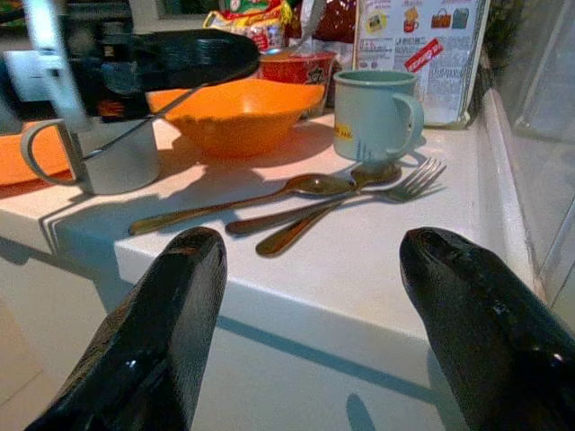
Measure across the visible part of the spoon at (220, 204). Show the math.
Real size ≈ 17.7 cm
Opposite edges: (133, 222), (343, 179)
Size in pixels = √((343 - 133)² + (222 - 179)²) = 214 px
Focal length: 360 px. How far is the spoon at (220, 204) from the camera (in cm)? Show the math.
Depth = focal length · real size / size in pixels = 360 · 17.7 / 214 = 29.8 cm
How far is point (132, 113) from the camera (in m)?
0.20
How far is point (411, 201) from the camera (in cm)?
29.2
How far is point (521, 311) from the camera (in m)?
0.06
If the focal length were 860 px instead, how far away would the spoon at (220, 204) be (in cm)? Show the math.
Depth = focal length · real size / size in pixels = 860 · 17.7 / 214 = 71.1 cm
